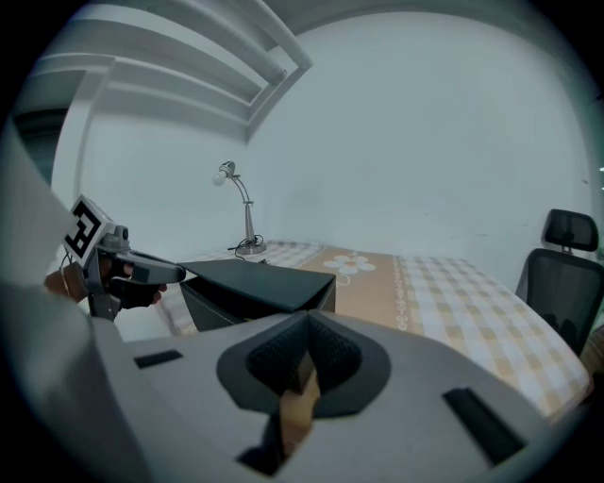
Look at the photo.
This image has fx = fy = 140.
Is the surface at x=185, y=320 more than 10 centimeters from where the picture was taken?
Yes
How far off is the lid at x=262, y=284 from the surface at x=265, y=258? Tell me briefly.
47.7 centimeters or so.
how far away is the lid at x=262, y=284 from the camera in this shot
Tell me briefly.
Estimated at 13.0 centimeters.
Estimate how far from the lens the surface at x=265, y=258 is. Tell me briefly.
About 58.8 centimeters.
From this vantage point, how far off is the surface at x=314, y=242? Answer in a sentence.
The camera is 73.8 centimeters from the surface at x=314, y=242.
Which of these two is further from the camera: the surface at x=187, y=226, the surface at x=409, y=343? Answer in a sentence.
The surface at x=187, y=226, it's more distant.
